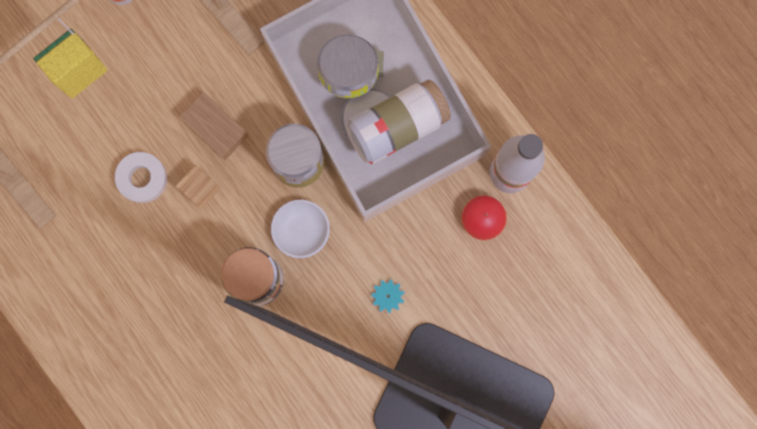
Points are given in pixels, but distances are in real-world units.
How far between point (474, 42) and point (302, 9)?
958 mm

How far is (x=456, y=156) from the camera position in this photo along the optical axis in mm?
1704

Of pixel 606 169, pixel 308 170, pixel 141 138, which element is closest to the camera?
pixel 308 170

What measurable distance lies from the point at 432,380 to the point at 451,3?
3.735 feet

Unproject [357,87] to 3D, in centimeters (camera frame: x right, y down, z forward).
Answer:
(-2.9, -17.6, 163.7)

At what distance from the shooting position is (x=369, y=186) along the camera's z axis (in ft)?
5.574

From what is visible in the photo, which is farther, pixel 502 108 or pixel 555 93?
pixel 555 93

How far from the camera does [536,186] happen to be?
5.585 ft

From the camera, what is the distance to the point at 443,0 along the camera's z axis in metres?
2.565

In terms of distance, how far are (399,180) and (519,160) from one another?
0.240m

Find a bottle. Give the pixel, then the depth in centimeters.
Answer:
[517, 163], 153.0 centimeters

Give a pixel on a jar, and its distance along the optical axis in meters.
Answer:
(252, 276), 1.543 meters

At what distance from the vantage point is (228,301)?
1.183 m

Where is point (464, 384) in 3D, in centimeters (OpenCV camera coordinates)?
(12.1, 23.8, 166.1)

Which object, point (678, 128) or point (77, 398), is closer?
point (77, 398)

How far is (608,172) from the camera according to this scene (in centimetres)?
252.5

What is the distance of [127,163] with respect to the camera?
1.686m

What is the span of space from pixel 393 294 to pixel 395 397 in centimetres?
14.3

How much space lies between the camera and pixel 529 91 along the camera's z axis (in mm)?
2544
